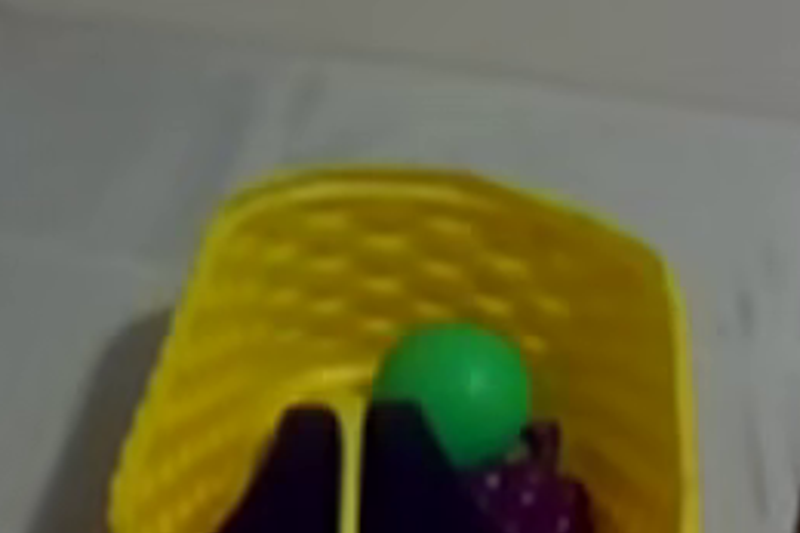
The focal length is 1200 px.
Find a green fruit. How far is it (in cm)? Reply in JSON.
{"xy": [456, 374], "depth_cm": 46.8}
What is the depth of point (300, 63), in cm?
76.2
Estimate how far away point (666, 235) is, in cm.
64.2
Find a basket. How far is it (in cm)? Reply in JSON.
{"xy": [349, 254], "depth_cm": 50.9}
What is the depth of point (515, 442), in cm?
46.9
